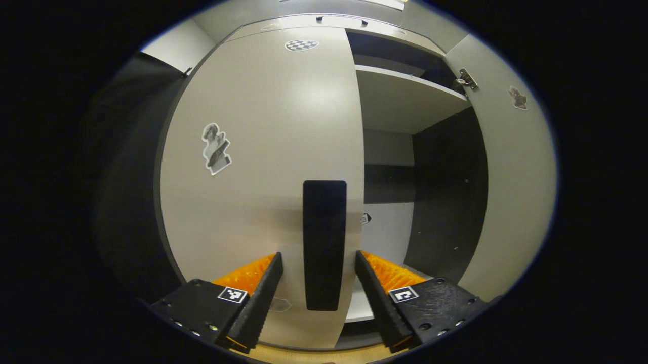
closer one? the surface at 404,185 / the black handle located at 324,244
The black handle located at 324,244.
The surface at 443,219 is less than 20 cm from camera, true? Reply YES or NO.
NO.
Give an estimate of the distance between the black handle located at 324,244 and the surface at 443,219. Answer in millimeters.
335 mm.
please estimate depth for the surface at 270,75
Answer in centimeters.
13.5 cm.
